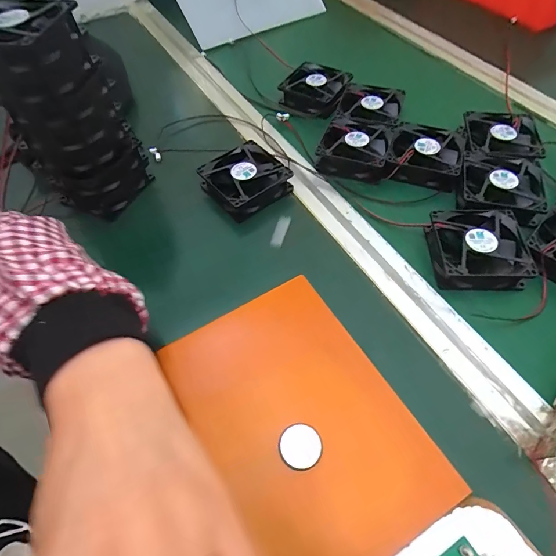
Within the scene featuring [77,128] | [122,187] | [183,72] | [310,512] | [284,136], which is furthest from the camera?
[183,72]

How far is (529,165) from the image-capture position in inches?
15.74

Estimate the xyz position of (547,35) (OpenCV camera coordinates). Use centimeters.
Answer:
(44.0, -39.7, 60.1)

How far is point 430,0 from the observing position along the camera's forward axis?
639 millimetres

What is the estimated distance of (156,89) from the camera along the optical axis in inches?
25.95

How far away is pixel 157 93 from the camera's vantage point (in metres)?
0.656

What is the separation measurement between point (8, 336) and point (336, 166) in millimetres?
349

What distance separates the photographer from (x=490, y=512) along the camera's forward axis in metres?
0.235

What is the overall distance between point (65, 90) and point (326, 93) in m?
0.324

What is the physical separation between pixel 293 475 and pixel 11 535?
0.157 metres

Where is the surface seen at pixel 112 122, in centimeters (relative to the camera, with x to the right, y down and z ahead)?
(-17.1, -16.2, 38.1)

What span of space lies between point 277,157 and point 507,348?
32.5 centimetres

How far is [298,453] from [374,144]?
352 mm

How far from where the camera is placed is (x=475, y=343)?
31.4 cm

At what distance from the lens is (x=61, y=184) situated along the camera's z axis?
39.4 cm

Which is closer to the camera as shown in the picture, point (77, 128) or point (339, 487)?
point (339, 487)

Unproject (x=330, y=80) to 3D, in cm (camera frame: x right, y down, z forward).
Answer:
(7.3, -27.5, 51.3)

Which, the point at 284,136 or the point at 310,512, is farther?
the point at 284,136

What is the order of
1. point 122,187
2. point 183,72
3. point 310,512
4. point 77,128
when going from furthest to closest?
point 183,72
point 122,187
point 77,128
point 310,512

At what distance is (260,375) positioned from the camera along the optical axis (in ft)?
0.944

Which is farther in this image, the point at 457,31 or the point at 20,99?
the point at 457,31

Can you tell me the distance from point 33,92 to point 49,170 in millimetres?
86

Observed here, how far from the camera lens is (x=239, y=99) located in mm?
685
